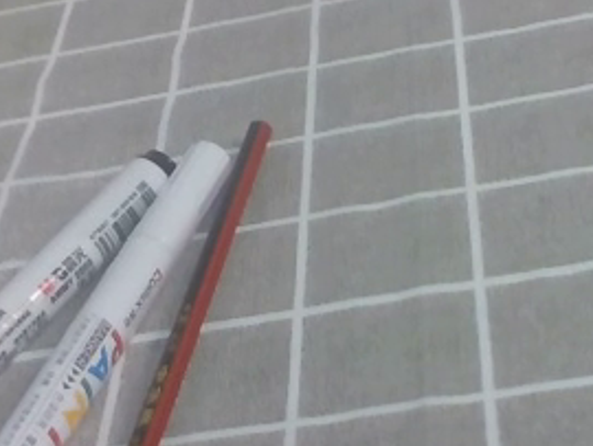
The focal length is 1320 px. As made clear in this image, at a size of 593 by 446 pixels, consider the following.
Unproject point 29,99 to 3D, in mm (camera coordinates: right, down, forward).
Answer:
(-91, -42, 468)

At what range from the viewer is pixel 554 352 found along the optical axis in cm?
31.0

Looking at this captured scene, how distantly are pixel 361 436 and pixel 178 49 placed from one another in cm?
20.5

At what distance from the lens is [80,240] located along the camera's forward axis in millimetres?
378

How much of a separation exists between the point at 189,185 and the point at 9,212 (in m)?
0.07

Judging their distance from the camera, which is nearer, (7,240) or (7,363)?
(7,363)

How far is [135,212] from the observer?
0.39 meters

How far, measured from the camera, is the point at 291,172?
0.40m

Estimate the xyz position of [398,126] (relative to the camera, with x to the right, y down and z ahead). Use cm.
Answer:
(3.1, -2.9, 40.2)

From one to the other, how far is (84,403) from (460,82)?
15.6 cm

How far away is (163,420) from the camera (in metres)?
0.32

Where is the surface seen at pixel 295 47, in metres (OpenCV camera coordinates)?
(0.000, -0.059, 0.453)

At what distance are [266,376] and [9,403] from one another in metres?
0.07

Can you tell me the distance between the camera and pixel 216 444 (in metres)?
0.32

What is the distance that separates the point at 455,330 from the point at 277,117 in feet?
0.40

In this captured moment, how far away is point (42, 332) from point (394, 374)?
0.10 meters

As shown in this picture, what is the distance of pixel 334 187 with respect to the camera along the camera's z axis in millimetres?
386

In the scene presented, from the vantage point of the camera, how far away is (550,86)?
39.6 cm

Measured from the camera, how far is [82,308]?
36.4cm
